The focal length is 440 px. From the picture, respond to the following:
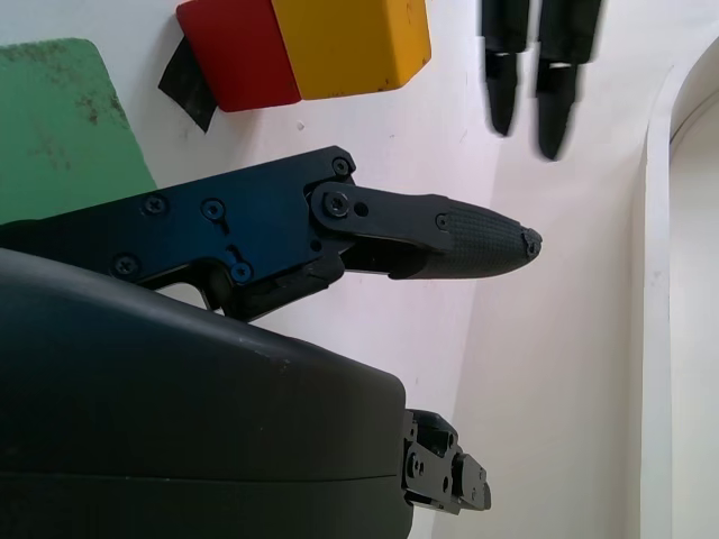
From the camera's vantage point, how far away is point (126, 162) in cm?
11.9

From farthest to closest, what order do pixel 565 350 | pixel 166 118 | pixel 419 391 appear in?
pixel 565 350
pixel 419 391
pixel 166 118

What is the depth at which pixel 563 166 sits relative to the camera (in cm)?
77.1

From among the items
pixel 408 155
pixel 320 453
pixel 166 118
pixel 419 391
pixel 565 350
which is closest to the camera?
pixel 320 453

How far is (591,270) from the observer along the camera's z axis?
685mm

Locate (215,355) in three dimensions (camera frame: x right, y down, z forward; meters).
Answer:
(-0.021, 0.012, 0.061)

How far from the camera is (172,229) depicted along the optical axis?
7.7 centimetres

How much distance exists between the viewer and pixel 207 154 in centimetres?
20.6

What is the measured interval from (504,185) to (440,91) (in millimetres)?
337

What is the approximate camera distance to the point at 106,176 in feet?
0.375

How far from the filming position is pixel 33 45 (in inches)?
3.87

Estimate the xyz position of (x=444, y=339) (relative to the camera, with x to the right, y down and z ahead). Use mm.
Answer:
(99, 92, 586)

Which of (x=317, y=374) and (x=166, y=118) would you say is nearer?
(x=317, y=374)

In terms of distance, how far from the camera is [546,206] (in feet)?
2.470

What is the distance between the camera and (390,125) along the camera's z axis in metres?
0.383

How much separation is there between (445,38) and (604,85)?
46.1 centimetres

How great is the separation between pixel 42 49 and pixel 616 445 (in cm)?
68.0

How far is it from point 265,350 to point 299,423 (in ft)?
0.045

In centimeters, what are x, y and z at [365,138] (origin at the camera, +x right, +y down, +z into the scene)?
(-0.3, -10.3, 34.6)

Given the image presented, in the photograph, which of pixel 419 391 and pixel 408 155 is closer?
pixel 408 155

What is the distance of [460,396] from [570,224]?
13.31 inches

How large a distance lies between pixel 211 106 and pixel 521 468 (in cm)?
59.9
